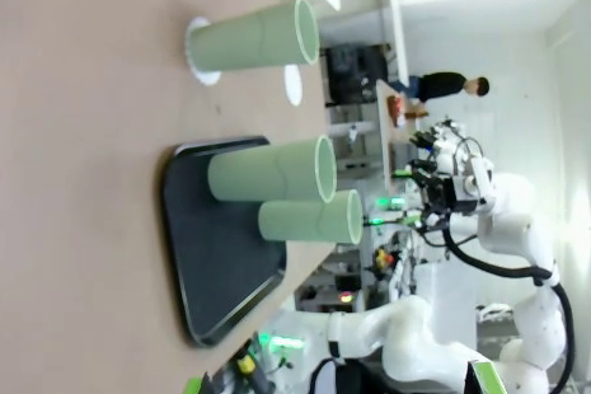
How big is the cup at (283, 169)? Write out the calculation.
True span ≈ 17.7 cm
Edge pixels: (207, 169), (336, 169)
Span in the image = 336 - 207 = 129 px
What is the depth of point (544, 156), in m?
4.894
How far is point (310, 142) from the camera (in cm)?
57.9
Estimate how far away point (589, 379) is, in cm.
411.6
